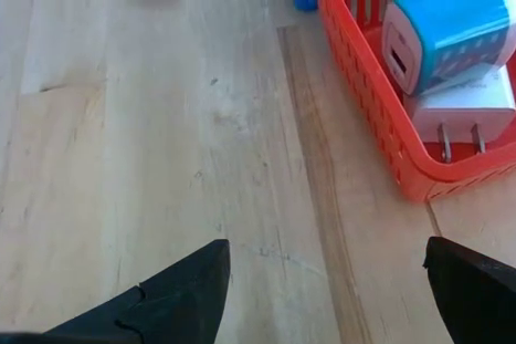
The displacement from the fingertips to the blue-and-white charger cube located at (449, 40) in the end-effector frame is 1.3 in right, 2.5 in up and 0.8 in forward.
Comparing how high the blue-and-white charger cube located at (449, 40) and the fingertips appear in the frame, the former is higher.
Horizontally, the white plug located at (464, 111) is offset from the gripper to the right.
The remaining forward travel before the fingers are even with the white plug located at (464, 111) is 1.4 in.
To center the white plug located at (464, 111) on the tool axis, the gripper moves 1.8 in right and 1.6 in up.
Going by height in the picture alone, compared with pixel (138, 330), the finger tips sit higher.
